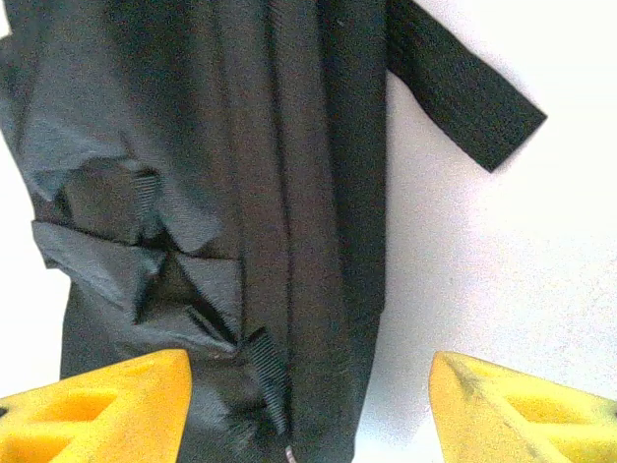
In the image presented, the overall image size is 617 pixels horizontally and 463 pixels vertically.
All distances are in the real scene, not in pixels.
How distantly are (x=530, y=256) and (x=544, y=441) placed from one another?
0.099 m

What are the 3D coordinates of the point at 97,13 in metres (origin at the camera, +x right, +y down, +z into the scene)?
(-0.081, -0.084, 0.145)

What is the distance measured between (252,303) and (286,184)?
50 mm

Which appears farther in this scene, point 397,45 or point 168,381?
point 397,45

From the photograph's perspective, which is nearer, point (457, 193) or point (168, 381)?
point (168, 381)

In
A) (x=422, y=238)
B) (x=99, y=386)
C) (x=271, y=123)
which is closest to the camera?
(x=99, y=386)

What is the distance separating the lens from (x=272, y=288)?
0.457 feet

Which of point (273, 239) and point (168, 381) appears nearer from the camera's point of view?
point (168, 381)

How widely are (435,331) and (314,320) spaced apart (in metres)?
0.067

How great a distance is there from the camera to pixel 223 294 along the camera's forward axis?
0.164 m

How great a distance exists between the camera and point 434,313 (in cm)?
16.8

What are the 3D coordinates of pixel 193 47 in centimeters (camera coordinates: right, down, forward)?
(-4.4, -7.1, 14.6)

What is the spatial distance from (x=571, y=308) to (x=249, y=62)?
0.458 ft

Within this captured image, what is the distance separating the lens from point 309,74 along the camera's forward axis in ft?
0.396

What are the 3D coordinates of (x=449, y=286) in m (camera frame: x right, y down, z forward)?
(0.059, 0.023, 0.162)

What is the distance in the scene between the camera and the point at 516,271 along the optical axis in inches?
5.71

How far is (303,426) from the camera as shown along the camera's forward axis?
0.443 ft

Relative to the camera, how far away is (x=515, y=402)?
71 mm

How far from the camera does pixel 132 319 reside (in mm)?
171

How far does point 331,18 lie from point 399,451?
194 millimetres

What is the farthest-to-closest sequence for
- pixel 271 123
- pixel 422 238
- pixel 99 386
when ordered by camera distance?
pixel 422 238
pixel 271 123
pixel 99 386

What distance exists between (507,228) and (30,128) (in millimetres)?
217

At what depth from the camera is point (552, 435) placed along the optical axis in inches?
2.30
